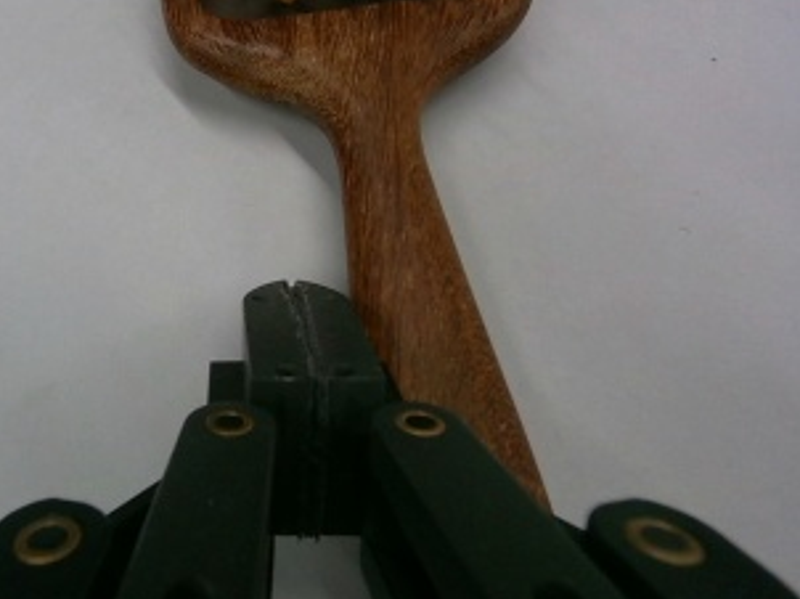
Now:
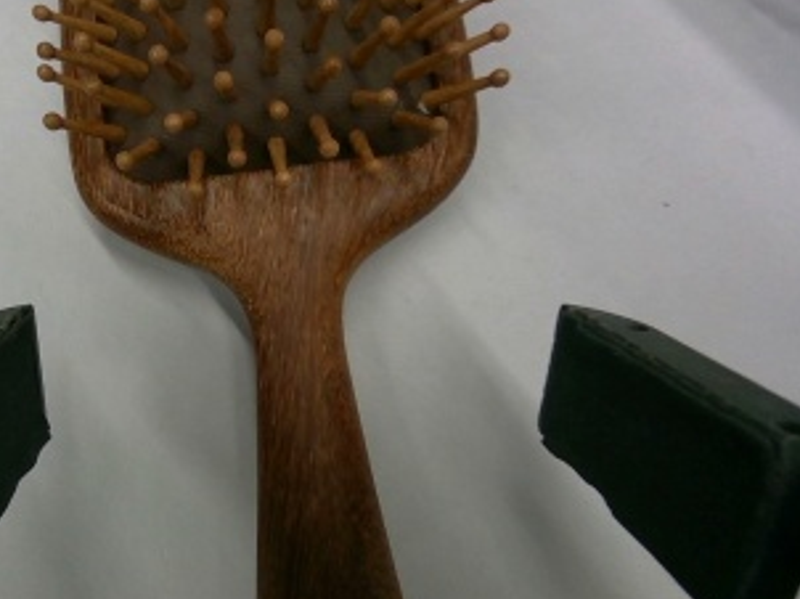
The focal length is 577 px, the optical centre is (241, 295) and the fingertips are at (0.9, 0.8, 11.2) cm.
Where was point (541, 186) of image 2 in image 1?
[592, 48]
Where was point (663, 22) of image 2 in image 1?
out of view
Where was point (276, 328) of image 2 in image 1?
[361, 132]
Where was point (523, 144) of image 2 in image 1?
[570, 15]
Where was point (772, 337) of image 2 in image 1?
out of view
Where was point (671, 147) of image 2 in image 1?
[712, 13]
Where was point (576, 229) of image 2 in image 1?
[629, 82]
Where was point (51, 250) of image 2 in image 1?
[134, 110]
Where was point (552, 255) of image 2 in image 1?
[610, 103]
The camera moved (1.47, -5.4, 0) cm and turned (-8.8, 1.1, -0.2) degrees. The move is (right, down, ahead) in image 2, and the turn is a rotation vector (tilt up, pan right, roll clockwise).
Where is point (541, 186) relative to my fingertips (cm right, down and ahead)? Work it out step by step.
Match in image 1: (592, 48)
Lens distortion: small
Without the rotation = (592, 48) rotated by (8.8, -1.1, 0.2) degrees = (606, -60)
Parallax in y = -60 − 186 = -246 px
Pixels from centre = -60 − 295 = -355 px
Depth = (focal length × move down − pixels from centre × move ahead) / parallax = (577 × (-5.4) − (-355) × 0) / (-246) = (-3115.8 − 0) / (-246) = -3115.8 / (-246) = 12.7 cm
Right of the camera = (x − centre x) × depth / focal length = (541 − 241) × 12.7 / 577 = 6.6 cm
Down from the camera = (y − centre y) × depth / focal length = (186 − 295) × 12.7 / 577 = -2.4 cm
From the fingertips = (right, down, depth) − fingertips = (6.6, -2.4, 12.7) − (0.9, 0.8, 11.2) = (5.7, -3.2, 1.5) cm
Between the fingers? no
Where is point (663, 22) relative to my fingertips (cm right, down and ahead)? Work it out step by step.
Match in image 1: out of view, so can't triangulate
Estimated depth ≈ 13.1 cm
Right of the camera ≈ 9.7 cm
Down from the camera ≈ -6.3 cm
From the fingertips = (right, down, depth) − fingertips = (9.7, -6.3, 13.1) − (0.9, 0.8, 11.2) = (8.8, -7.1, 1.9) cm
Between the fingers? no
